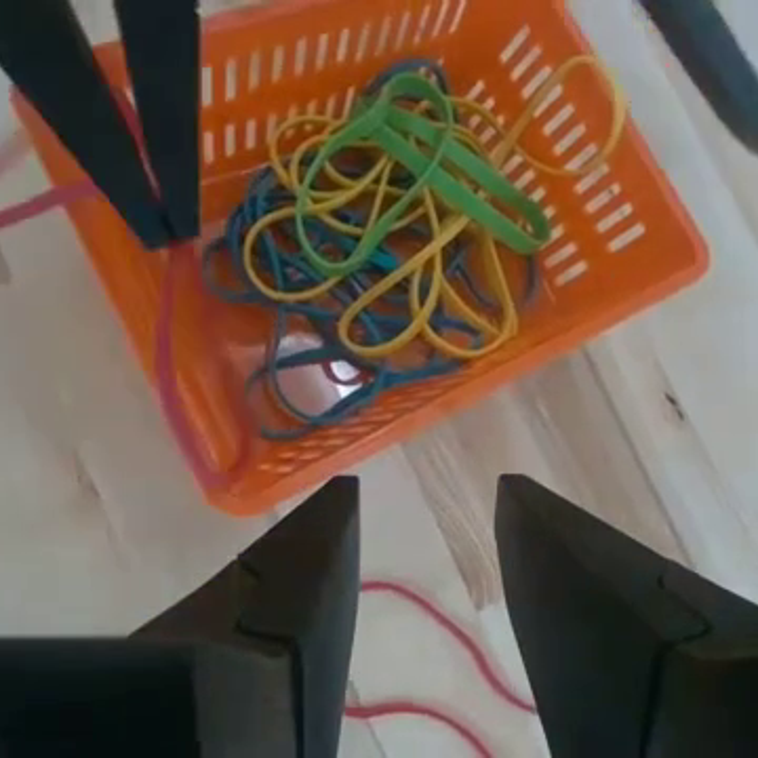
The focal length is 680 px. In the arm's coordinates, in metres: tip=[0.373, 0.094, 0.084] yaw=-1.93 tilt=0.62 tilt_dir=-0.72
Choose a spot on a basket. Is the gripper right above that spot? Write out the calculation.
Basket: pixel (293, 53)
Spot straight below the gripper: (317, 514)
Error right in the image ≈ -0.016 m
Error up in the image ≈ 0.129 m
Image right, in the arm's axes = (cos(yaw), sin(yaw)) = (cos(-1.93), sin(-1.93)) = (-0.352, -0.936)
Image up, in the arm's axes = (-sin(yaw), cos(yaw)) = (0.936, -0.352)
Move = error right * image right + error up * image up = -0.016 * (-0.352, -0.936) + 0.129 * (0.936, -0.352) = (0.126, -0.030) m
Goal = tip + move = (0.373, 0.094) + (0.126, -0.030) = (0.499, 0.064) m
Length of the move = sqrt(0.126^2 + (-0.030)^2) = 0.130 m
Lined up (within 0.02 m)? 0.130 >= 0.02, so no
